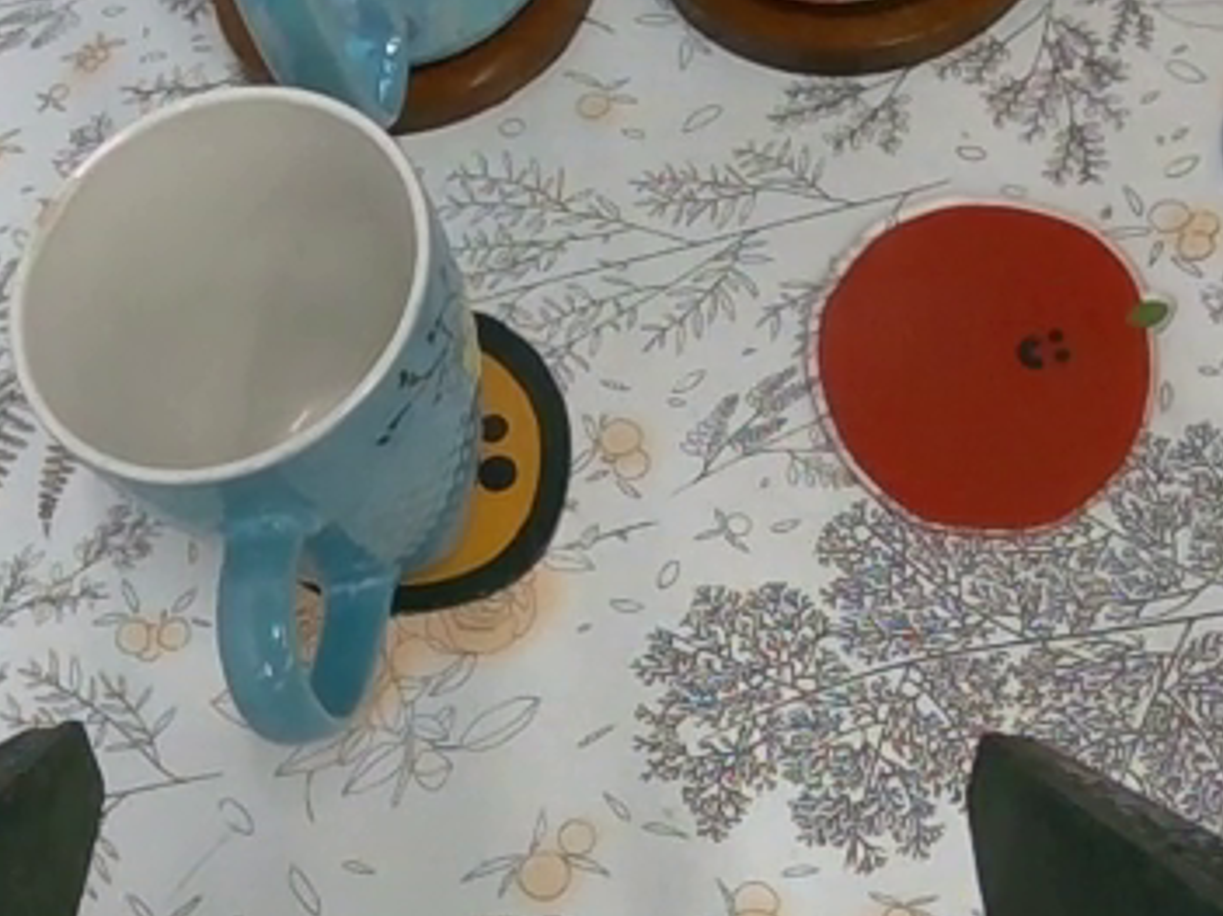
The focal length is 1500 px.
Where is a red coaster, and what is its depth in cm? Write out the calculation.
Position in the image: (984, 363)
Opposite edges: (817, 367), (1151, 367)
Apparent span = 1151 − 817 = 334 px
True span ≈ 7.7 cm
Distance = focal length × true span ÷ apparent span = 1500 × 7.7 ÷ 334 = 34.6 cm
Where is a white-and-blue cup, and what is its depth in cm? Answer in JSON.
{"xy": [249, 374], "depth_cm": 34.6}
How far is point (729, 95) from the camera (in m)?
0.392
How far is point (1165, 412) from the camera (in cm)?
34.4
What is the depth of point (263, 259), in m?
0.318
